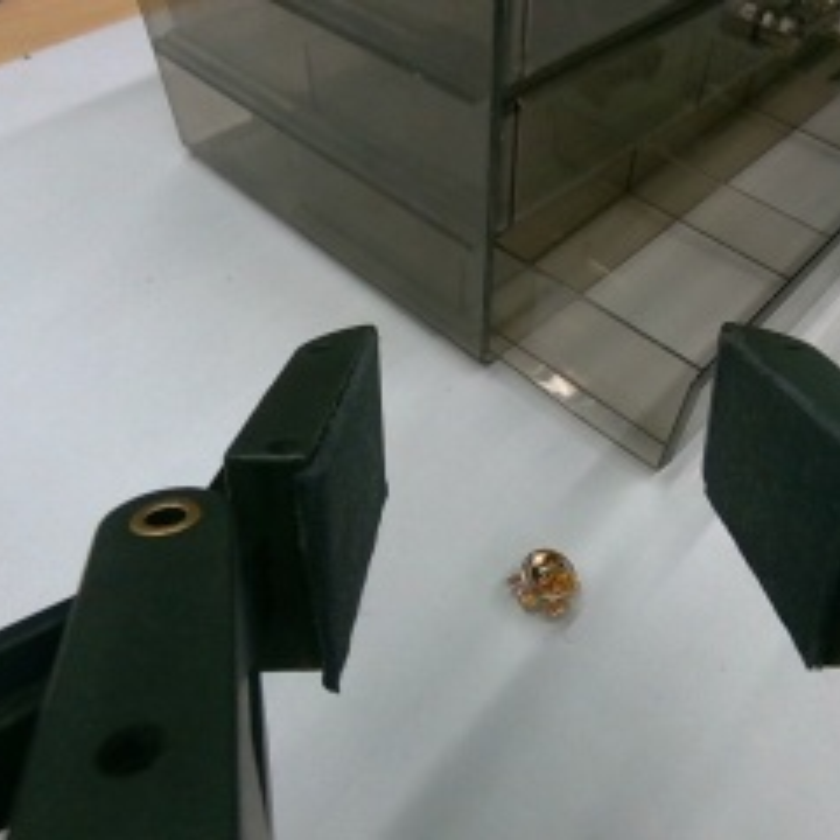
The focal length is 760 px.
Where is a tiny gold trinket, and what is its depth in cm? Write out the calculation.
Position in the image: (544, 582)
Edge pixels: (523, 561), (570, 608)
Size in the image = √((570 − 523)² + (608 − 561)²) = 66 px
Real size ≈ 1.3 cm
Depth = focal length × real size / size in the image = 760 × 1.3 / 66 = 15.0 cm
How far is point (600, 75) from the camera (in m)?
0.157
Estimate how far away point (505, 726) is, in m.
0.136
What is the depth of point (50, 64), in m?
0.274
